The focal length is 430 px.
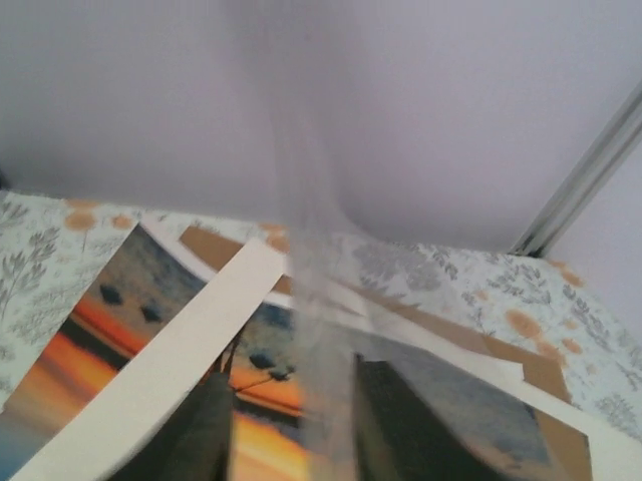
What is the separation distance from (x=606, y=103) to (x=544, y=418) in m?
0.38

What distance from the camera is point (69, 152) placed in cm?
46.0

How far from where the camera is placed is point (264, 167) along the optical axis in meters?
0.51

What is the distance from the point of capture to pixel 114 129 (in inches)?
17.76

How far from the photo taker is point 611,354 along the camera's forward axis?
501 millimetres

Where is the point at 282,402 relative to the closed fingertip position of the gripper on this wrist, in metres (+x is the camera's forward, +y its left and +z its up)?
(0.229, 0.023, -0.088)

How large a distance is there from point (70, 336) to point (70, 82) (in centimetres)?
27.1

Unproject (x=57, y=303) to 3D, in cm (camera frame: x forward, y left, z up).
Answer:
(33.2, 21.5, -5.1)

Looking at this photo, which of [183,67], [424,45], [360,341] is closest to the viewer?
[360,341]

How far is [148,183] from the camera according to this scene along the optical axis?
49.9 centimetres

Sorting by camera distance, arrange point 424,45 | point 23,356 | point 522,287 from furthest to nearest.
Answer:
point 522,287 > point 424,45 > point 23,356

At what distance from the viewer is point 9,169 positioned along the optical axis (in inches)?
18.11

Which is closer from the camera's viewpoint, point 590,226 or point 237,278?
point 237,278

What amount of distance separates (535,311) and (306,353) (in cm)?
30.4

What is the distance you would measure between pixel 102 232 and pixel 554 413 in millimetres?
453

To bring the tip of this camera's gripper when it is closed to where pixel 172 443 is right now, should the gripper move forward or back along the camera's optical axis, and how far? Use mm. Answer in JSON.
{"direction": "back", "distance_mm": 35}

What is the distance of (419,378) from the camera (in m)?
0.38

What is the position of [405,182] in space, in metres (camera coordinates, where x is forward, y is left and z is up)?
(0.560, -0.106, 0.073)

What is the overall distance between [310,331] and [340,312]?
0.136 ft

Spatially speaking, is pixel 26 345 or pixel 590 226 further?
pixel 590 226

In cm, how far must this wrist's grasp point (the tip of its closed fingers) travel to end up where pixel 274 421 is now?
23.7

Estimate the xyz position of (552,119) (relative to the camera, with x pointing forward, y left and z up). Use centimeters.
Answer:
(53.9, -27.5, 14.5)

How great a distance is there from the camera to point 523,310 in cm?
51.4

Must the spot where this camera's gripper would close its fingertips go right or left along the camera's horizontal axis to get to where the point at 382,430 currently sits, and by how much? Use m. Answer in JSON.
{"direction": "right", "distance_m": 0.017}

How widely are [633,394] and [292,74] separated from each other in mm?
477

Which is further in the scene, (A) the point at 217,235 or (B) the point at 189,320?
(A) the point at 217,235

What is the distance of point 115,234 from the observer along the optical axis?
41.0 cm
